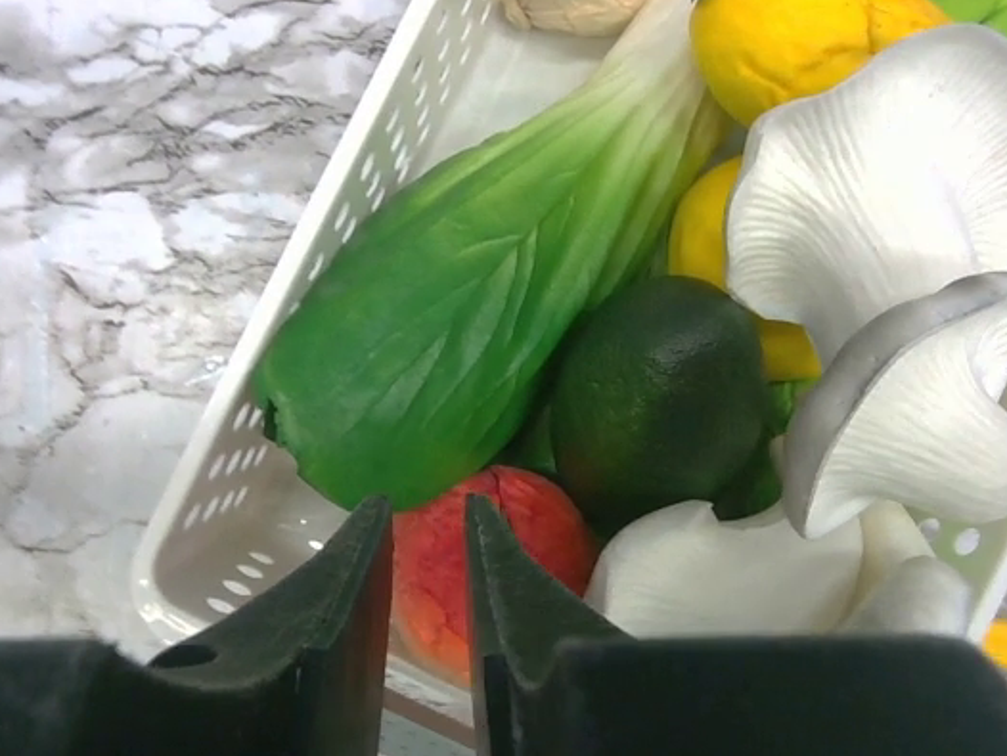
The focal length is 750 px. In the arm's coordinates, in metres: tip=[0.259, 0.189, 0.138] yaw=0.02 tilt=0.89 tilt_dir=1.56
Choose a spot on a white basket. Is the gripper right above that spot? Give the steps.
White basket: at (460, 77)
Where the gripper would land: (428, 494)
Error right in the picture: about 0.013 m
Error up in the picture: about 0.137 m
Picture right, in the arm's axes = (cos(yaw), sin(yaw)) = (cos(0.02), sin(0.02)) = (1.000, 0.020)
Picture up, in the arm's axes = (-sin(yaw), cos(yaw)) = (-0.020, 1.000)
Move = error right * picture right + error up * picture up = 0.013 * (1.000, 0.020) + 0.137 * (-0.020, 1.000) = (0.010, 0.137) m
Goal = tip + move = (0.259, 0.189) + (0.010, 0.137) = (0.269, 0.326) m
Length of the move = sqrt(0.010^2 + 0.137^2) = 0.137 m
Lined up (within 0.02 m)? 0.137 >= 0.02, so no
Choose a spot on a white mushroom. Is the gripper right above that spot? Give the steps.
White mushroom: at (906, 180)
Where the gripper would land: (428, 494)
Error right in the picture: about 0.098 m
Error up in the picture: about 0.067 m
Picture right, in the arm's axes = (cos(yaw), sin(yaw)) = (cos(0.02), sin(0.02)) = (1.000, 0.020)
Picture up, in the arm's axes = (-sin(yaw), cos(yaw)) = (-0.020, 1.000)
Move = error right * picture right + error up * picture up = 0.098 * (1.000, 0.020) + 0.067 * (-0.020, 1.000) = (0.097, 0.069) m
Goal = tip + move = (0.259, 0.189) + (0.097, 0.069) = (0.356, 0.258) m
Length of the move = sqrt(0.097^2 + 0.069^2) = 0.119 m
Lined up (within 0.02 m)? 0.119 >= 0.02, so no
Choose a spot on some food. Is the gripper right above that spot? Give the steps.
Food: at (787, 23)
Where the gripper would land: (428, 494)
Error right in the picture: about 0.087 m
Error up in the picture: about 0.112 m
Picture right, in the arm's axes = (cos(yaw), sin(yaw)) = (cos(0.02), sin(0.02)) = (1.000, 0.020)
Picture up, in the arm's axes = (-sin(yaw), cos(yaw)) = (-0.020, 1.000)
Move = error right * picture right + error up * picture up = 0.087 * (1.000, 0.020) + 0.112 * (-0.020, 1.000) = (0.085, 0.114) m
Goal = tip + move = (0.259, 0.189) + (0.085, 0.114) = (0.344, 0.303) m
Length of the move = sqrt(0.085^2 + 0.114^2) = 0.142 m
Lined up (within 0.02 m)? 0.142 >= 0.02, so no
